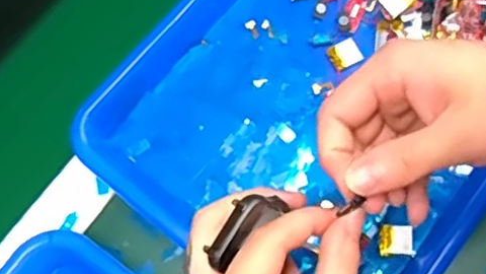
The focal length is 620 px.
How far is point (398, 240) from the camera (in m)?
0.400
